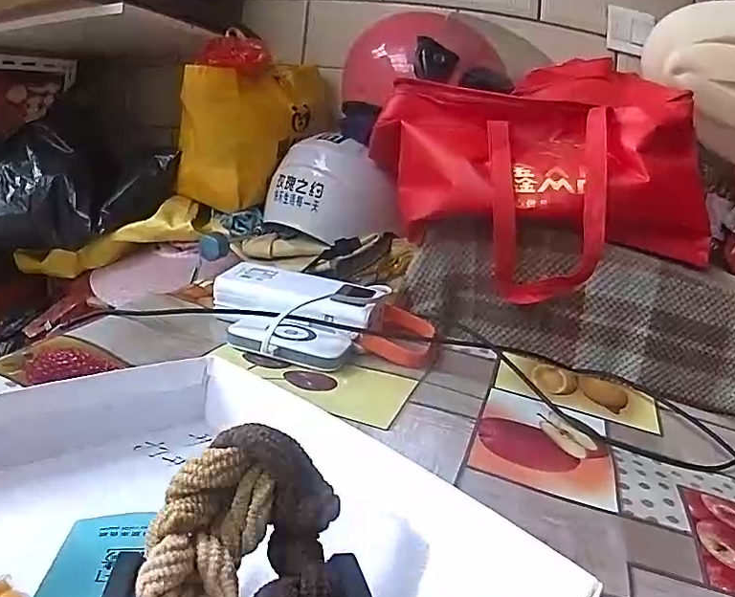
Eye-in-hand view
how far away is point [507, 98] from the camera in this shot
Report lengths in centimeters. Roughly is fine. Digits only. 66
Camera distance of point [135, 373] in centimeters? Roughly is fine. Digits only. 30
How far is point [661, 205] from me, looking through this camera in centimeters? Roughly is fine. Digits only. 61
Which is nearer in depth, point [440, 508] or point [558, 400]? point [440, 508]
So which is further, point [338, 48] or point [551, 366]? point [338, 48]
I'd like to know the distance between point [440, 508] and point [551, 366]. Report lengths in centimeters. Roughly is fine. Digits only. 35
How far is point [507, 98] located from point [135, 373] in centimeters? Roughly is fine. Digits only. 55
